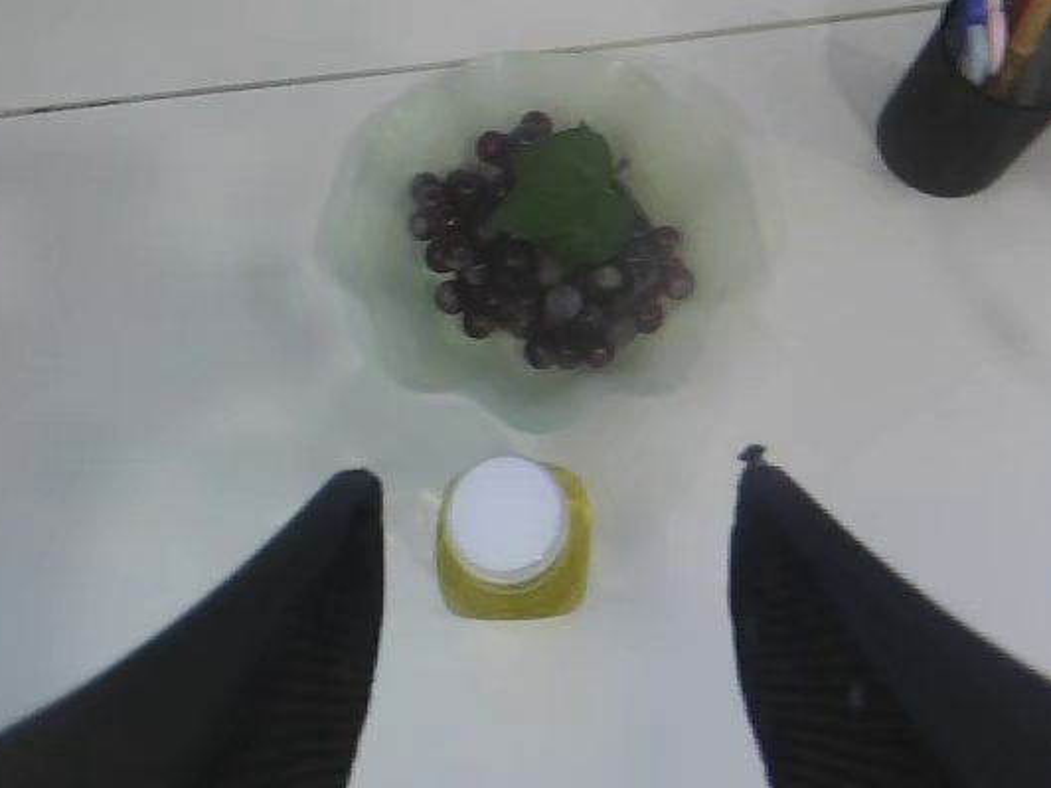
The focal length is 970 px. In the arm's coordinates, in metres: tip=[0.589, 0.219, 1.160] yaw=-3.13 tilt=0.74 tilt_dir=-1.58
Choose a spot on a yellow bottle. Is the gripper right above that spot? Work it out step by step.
Yellow bottle: at (514, 520)
Where the gripper would land: (537, 623)
Error right in the picture ≈ -0.009 m
Error up in the picture ≈ 0.029 m
Picture right, in the arm's axes = (cos(yaw), sin(yaw)) = (cos(-3.13), sin(-3.13)) = (-1.000, -0.012)
Picture up, in the arm's axes = (-sin(yaw), cos(yaw)) = (0.012, -1.000)
Move = error right · picture right + error up · picture up = -0.009 · (-1.000, -0.012) + 0.029 · (0.012, -1.000) = (0.009, -0.029) m
Target = tip + move = (0.589, 0.219) + (0.009, -0.029) = (0.598, 0.190) m
Distance to move = √(0.009² + (-0.029)²) = 0.030 m
Lined up (within 0.02 m)? 0.030 ≥ 0.02, so no
